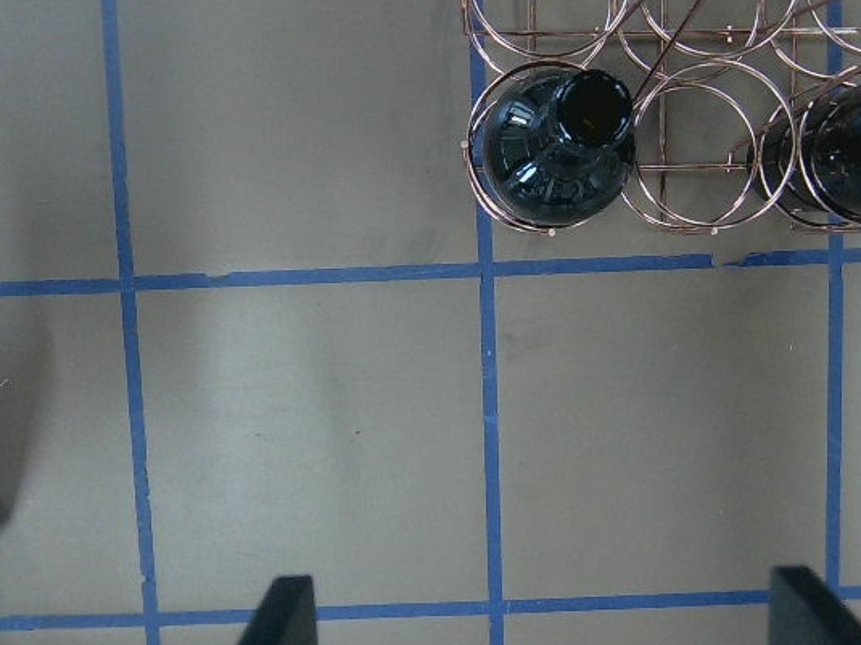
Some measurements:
Lateral shift needed to align the end effector with the racked bottle at (559, 140)? [cm]

Right: 1.4 cm.

How much more forward travel do the fingers need to be level with the racked bottle at (559, 140)? [cm]

Roughly 10.3 cm.

My camera shows the racked bottle at (559, 140); should I move up or down in this frame to point straight at it?

Up.

